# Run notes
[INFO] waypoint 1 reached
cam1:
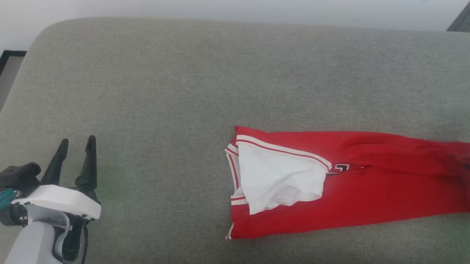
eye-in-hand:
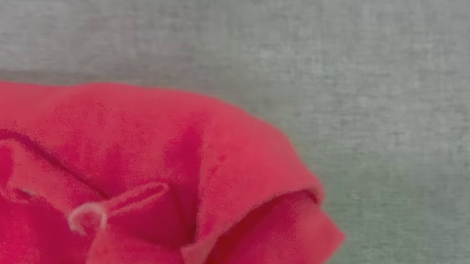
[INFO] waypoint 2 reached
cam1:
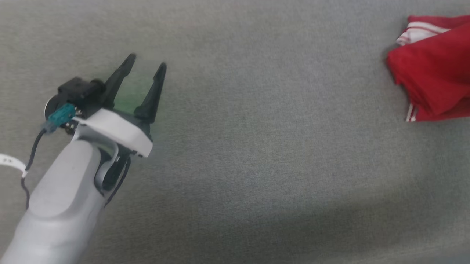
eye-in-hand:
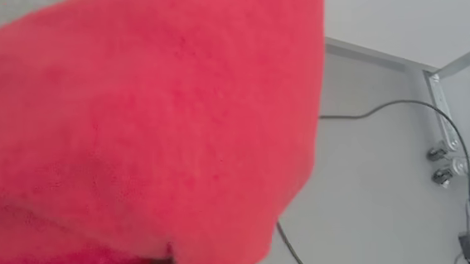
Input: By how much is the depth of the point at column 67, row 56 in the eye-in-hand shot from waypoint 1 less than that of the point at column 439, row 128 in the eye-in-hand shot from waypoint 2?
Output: 81.3 cm
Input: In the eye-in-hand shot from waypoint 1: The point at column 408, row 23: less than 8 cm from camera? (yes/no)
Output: No
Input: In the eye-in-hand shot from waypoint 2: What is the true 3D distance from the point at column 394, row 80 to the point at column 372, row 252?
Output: Approx. 42.1 cm
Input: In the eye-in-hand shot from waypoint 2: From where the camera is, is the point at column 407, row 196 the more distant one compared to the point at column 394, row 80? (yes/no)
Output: No
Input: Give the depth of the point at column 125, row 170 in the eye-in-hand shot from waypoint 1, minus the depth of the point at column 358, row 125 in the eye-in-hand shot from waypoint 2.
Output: -73.4 cm
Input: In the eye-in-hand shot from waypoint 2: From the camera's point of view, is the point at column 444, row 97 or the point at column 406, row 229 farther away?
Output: The point at column 444, row 97
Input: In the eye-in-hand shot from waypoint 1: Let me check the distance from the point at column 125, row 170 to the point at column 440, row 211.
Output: Approx. 10.9 cm
